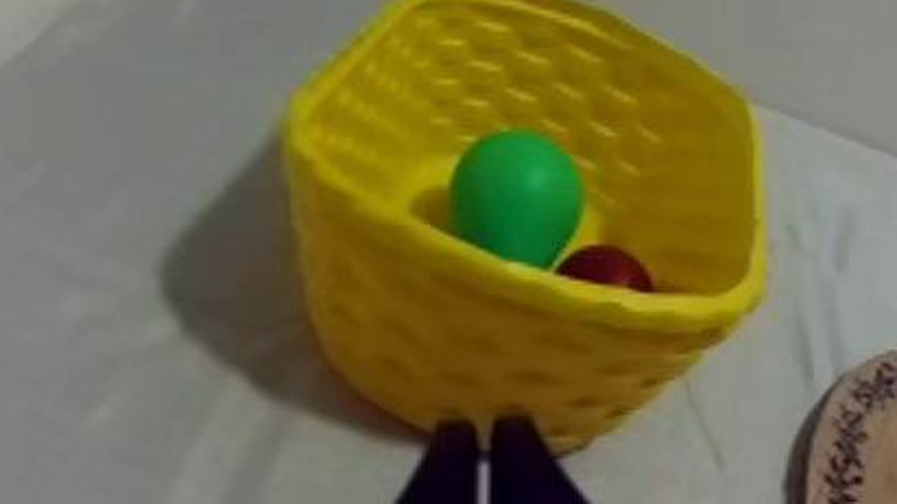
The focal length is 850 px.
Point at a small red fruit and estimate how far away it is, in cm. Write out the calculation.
Position in the image: (599, 256)
Opposite edges: (568, 257), (647, 273)
Size in the image = sqrt((647 - 568)^2 + (273 - 257)^2) = 81 px
Real size: about 3.6 cm
Depth = focal length * real size / size in the image = 850 * 3.6 / 81 = 37.8 cm
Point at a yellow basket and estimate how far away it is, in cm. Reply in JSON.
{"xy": [468, 337], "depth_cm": 27.1}
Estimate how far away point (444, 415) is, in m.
0.30
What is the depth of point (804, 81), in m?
0.64
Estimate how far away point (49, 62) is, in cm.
47.3
